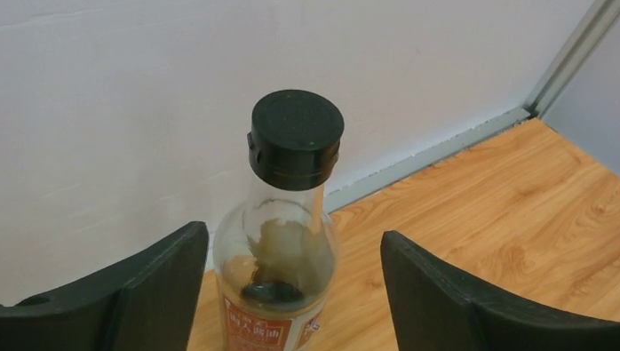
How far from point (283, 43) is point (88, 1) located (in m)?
0.12

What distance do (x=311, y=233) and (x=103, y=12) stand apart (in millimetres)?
148

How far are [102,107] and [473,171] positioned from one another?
42.8 centimetres

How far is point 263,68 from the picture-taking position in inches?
10.60

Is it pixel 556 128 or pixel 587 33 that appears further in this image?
pixel 556 128

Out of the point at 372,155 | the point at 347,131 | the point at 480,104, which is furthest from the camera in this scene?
the point at 480,104

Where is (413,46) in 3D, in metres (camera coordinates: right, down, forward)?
(0.094, -0.117, 0.357)

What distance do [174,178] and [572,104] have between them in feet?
1.99

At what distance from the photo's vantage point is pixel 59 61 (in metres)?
0.19

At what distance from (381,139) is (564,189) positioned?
253 millimetres

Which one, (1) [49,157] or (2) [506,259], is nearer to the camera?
(1) [49,157]

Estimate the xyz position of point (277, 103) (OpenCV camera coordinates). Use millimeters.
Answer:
(-12, -26, 138)

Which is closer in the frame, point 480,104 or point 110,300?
point 110,300

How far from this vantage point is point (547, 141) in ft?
1.82

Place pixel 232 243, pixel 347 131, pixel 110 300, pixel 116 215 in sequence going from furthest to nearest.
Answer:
pixel 347 131, pixel 116 215, pixel 232 243, pixel 110 300

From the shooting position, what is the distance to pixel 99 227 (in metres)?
0.28

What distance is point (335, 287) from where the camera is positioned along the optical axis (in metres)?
0.36

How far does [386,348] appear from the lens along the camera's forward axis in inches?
12.89

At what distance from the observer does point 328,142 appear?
0.13 meters

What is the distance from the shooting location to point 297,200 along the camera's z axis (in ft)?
0.49

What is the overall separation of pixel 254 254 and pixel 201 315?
0.603ft

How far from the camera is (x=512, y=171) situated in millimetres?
502

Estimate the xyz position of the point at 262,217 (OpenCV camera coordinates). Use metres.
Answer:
(-0.020, 0.018, 0.163)
